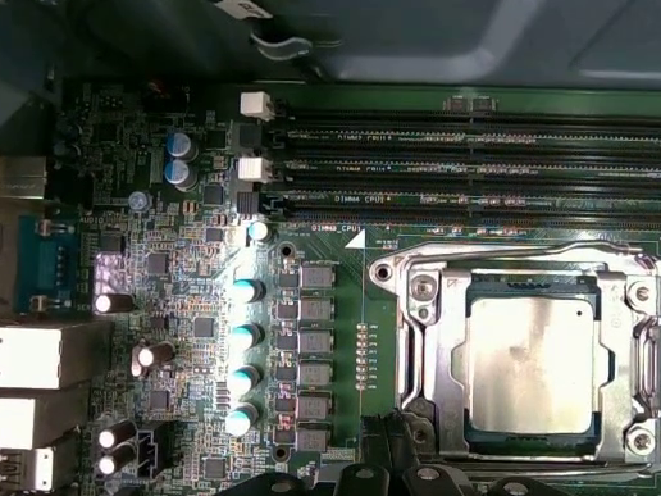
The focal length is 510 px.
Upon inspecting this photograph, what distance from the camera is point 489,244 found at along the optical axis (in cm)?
16.3

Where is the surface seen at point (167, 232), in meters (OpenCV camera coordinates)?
(-0.054, -0.005, 0.173)

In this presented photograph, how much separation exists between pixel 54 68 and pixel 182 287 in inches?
2.87

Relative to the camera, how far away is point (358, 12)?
0.14 metres

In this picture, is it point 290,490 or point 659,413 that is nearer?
point 290,490

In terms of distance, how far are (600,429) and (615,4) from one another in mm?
121

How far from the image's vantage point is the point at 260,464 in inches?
6.50

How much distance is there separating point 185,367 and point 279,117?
87mm

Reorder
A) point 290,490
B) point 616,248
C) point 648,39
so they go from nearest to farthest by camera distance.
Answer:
1. point 290,490
2. point 648,39
3. point 616,248

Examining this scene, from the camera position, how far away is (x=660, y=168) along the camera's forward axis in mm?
159

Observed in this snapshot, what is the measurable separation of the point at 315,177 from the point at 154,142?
0.186ft

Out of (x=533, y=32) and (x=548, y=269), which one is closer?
(x=533, y=32)

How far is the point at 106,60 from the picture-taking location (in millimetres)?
152

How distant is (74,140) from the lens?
6.93 inches

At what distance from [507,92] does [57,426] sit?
175 millimetres

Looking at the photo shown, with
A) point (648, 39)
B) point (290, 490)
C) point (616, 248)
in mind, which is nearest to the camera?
point (290, 490)

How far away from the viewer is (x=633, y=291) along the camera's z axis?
6.05 inches

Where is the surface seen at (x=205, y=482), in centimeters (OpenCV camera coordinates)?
(-4.1, 7.7, 16.6)

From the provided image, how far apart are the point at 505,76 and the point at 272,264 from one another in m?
0.10

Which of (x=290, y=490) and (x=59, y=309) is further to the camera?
(x=59, y=309)

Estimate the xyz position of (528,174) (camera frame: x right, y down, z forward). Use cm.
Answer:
(6.5, -2.4, 16.3)

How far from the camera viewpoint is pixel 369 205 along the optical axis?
0.17 m

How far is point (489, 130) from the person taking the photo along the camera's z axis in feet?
0.54
